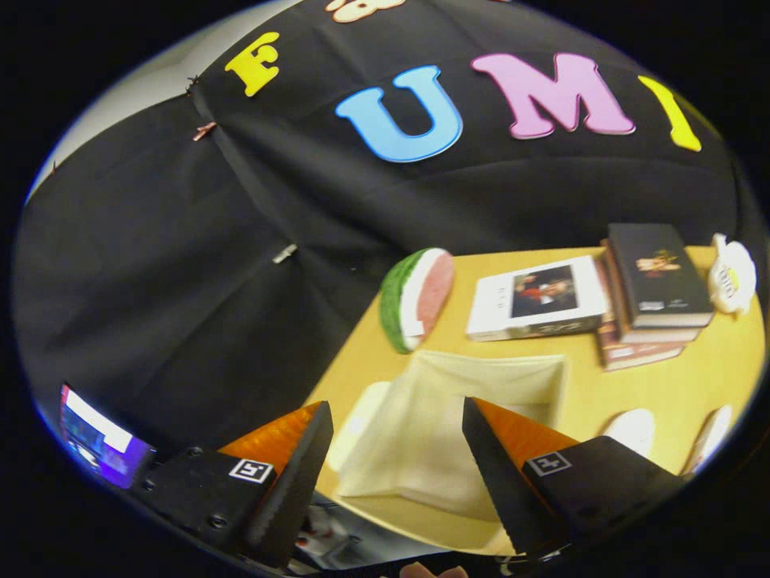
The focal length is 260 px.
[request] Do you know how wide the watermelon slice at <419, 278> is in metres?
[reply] Probably around 0.149 m.
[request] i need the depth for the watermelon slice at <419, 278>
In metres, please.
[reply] Maybe 0.583 m.
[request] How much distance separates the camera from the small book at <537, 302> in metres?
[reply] Somewhere near 0.452 m.
